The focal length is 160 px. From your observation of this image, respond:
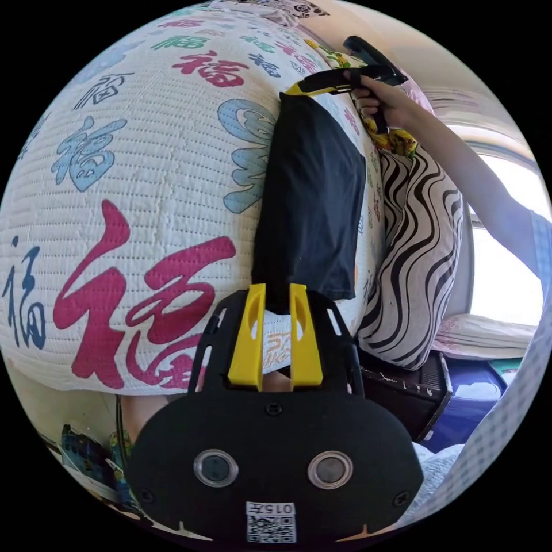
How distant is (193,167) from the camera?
0.119 metres

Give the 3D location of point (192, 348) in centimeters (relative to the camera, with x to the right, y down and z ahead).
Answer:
(-8.5, 6.6, 13.9)

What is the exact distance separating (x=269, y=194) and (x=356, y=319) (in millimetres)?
418

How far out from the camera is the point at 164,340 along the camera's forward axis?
121 millimetres

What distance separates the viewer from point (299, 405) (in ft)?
0.154

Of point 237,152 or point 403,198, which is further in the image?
point 403,198

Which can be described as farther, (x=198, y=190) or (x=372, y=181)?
(x=372, y=181)

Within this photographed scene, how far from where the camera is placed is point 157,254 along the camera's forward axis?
0.375 feet

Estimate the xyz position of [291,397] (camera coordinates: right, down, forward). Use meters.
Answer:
(0.005, 0.042, 0.049)

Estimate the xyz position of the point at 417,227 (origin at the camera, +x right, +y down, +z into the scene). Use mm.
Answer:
(483, -187, 412)

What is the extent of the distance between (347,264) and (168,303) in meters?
0.303

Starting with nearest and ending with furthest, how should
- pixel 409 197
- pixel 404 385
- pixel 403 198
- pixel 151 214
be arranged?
1. pixel 151 214
2. pixel 404 385
3. pixel 409 197
4. pixel 403 198

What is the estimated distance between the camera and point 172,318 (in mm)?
126

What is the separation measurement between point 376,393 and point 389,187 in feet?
3.035

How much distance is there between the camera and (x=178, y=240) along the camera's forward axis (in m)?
0.126

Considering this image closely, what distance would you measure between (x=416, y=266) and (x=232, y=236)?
1.788ft

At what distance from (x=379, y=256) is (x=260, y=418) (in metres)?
0.677

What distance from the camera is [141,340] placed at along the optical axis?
0.349 feet

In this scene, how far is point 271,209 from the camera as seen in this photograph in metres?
0.166

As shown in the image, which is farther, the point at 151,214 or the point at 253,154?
the point at 253,154

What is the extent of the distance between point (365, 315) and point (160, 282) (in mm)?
552

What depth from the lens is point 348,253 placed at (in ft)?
1.022

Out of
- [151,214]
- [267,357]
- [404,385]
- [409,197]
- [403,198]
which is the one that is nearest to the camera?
[151,214]
